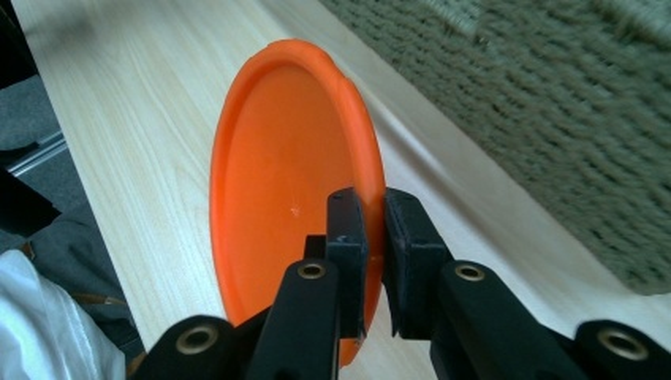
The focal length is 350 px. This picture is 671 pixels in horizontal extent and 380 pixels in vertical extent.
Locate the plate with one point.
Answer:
(285, 174)

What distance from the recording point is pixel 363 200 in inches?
3.82

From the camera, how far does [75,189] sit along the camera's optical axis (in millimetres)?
1182

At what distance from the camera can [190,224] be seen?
24.3 centimetres

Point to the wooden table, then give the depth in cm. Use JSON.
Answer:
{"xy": [151, 103], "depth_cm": 29.3}

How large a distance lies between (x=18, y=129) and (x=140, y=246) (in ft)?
4.854

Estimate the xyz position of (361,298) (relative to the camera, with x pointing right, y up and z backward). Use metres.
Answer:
(0.006, -0.024, -0.077)

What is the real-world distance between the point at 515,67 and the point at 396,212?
124mm

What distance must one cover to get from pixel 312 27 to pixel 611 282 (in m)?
0.281

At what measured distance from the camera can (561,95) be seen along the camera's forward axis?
153 millimetres

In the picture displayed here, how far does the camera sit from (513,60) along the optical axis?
165mm

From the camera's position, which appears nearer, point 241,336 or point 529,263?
point 241,336

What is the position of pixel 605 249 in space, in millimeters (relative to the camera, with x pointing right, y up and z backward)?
(145, -32, -183)

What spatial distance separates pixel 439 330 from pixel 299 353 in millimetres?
34

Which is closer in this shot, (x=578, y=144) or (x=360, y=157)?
(x=360, y=157)

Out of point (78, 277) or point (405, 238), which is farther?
point (78, 277)

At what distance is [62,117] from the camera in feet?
0.996

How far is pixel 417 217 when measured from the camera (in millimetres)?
84

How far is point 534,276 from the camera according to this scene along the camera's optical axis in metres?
0.196
